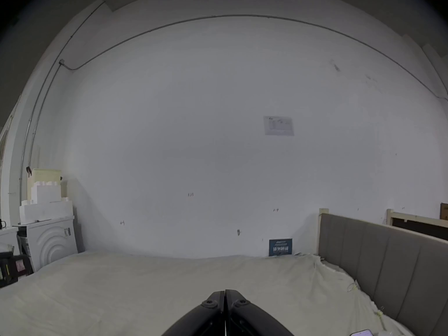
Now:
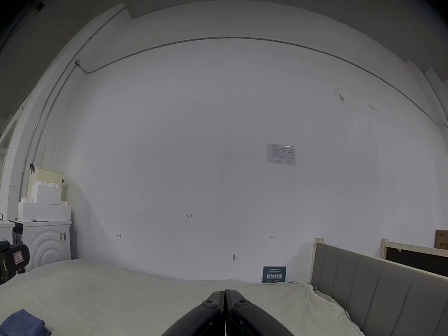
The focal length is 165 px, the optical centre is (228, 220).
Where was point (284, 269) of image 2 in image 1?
[290, 241]
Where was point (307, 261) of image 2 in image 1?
[312, 233]
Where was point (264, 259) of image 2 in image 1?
[269, 231]
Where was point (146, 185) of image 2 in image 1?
[144, 168]
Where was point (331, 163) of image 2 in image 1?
[330, 132]
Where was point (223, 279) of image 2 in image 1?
[229, 255]
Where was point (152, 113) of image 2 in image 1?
[143, 97]
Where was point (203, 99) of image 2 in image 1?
[194, 77]
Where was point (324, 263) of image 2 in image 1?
[329, 233]
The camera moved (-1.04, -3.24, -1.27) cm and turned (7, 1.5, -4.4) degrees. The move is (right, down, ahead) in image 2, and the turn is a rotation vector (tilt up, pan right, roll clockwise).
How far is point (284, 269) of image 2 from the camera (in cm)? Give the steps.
Match in image 1: (290, 241)
Lens distortion: small
Corrected for the turn = (290, 241) rotated by (-7, -1.5, 4.4) degrees = (284, 266)
Shift in y = 266 − 269 = -3 px, too small to triangulate
Estimated depth ≈ 116.0 cm
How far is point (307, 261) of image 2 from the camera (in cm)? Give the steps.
Match in image 1: (312, 233)
Lens distortion: too large to triangulate
Estimated depth ≈ 115.2 cm
